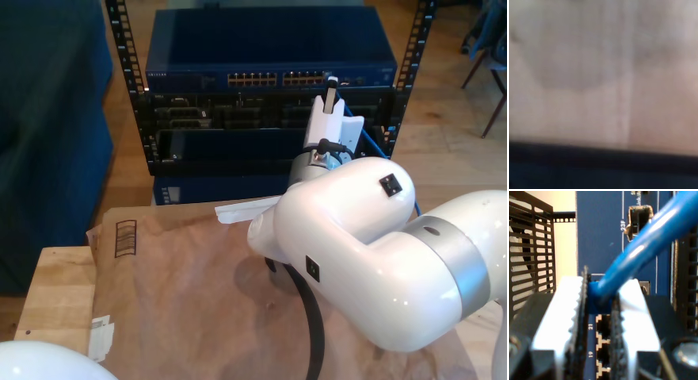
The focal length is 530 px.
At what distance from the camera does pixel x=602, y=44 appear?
4.4 inches
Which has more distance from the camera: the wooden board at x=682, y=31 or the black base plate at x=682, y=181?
The black base plate
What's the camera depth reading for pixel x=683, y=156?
5.2 inches
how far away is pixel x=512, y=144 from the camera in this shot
5.4 inches
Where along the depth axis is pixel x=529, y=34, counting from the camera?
4.4 inches
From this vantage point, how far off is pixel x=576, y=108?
4.9 inches
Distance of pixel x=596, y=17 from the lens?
4.2 inches
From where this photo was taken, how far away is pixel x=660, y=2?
4.1 inches
